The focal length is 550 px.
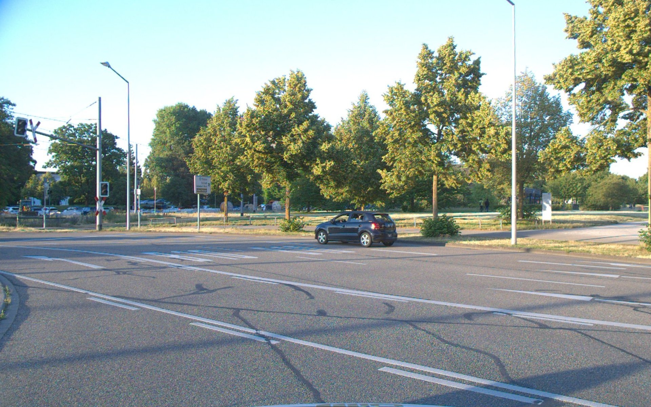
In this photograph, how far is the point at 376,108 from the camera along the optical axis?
40.5 m

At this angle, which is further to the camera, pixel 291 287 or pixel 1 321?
pixel 291 287

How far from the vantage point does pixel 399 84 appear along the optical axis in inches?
992

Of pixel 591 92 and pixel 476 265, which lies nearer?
pixel 476 265

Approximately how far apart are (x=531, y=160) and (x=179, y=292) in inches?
977

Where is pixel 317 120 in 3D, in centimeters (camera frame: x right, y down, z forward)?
(-81, -466, 3375)

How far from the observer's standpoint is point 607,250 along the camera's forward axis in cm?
1908

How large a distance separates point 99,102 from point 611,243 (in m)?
31.9

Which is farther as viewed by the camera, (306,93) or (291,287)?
(306,93)

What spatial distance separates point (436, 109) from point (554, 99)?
36.2ft

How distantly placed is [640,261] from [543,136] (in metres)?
14.0

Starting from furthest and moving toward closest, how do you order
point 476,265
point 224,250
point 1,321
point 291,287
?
point 224,250 → point 476,265 → point 291,287 → point 1,321

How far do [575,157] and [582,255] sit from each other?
386 centimetres

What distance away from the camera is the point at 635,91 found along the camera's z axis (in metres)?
18.2

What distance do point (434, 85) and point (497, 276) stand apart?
15399 millimetres

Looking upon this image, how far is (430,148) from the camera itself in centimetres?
2571

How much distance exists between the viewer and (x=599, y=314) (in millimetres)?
8285

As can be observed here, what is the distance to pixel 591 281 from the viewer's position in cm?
1204

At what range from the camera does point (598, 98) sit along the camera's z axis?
772 inches

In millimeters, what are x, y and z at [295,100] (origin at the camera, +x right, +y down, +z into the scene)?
(-2125, -5617, 32509)

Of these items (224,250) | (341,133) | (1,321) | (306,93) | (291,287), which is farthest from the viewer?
(341,133)

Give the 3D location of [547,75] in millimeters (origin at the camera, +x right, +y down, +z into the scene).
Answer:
(8479, -4673, 21479)

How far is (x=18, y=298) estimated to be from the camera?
876cm
